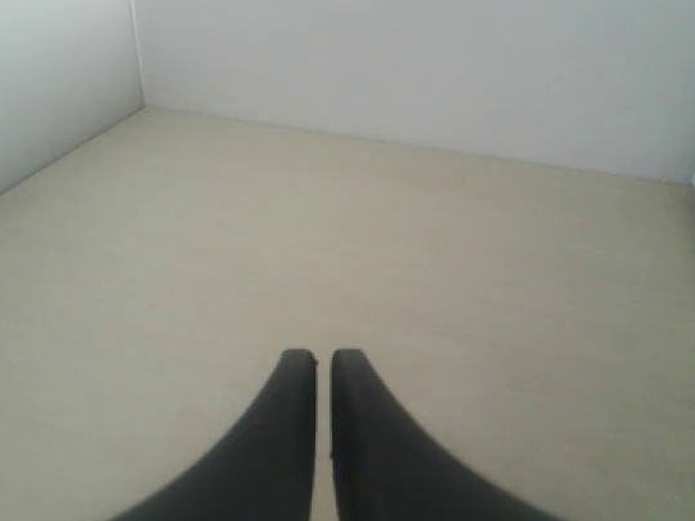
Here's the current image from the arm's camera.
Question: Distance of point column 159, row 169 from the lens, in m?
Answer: 0.595 m

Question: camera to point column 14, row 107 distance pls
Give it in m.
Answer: 0.540 m

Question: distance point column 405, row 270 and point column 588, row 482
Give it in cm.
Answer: 19.8 cm

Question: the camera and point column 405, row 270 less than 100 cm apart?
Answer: yes

